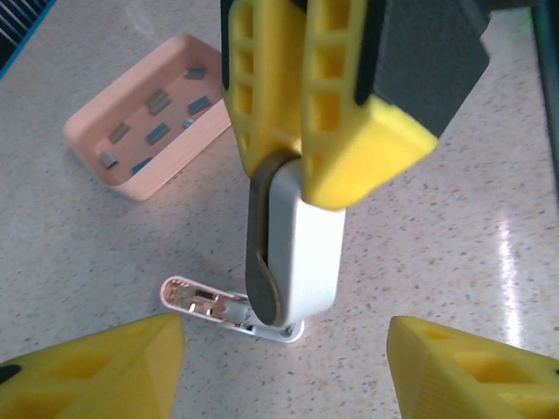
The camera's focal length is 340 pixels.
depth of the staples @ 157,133 38.1 centimeters.
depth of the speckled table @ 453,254 26.3 centimeters.
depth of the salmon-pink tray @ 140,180 32.1 centimeters.
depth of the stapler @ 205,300 25.4 centimeters.
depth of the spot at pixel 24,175 40.9 centimeters.
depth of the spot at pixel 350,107 8.1 centimeters.
